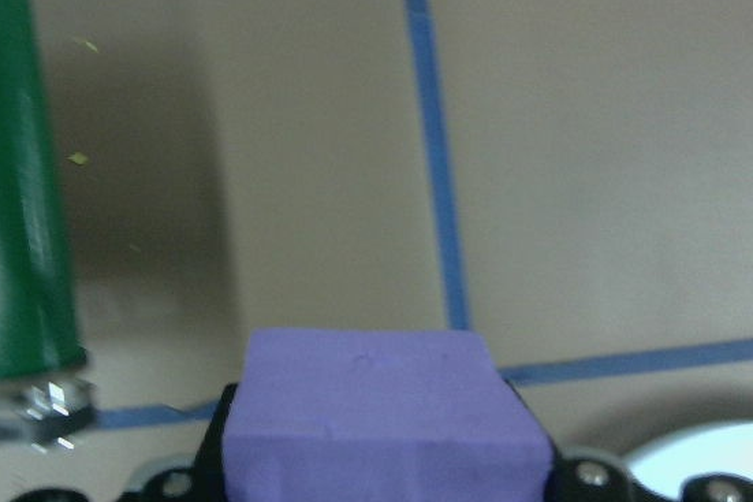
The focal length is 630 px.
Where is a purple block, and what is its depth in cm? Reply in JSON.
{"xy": [466, 443], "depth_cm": 11.5}
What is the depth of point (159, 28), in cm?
29.1
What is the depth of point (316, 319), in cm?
29.9
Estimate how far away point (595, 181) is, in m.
0.29
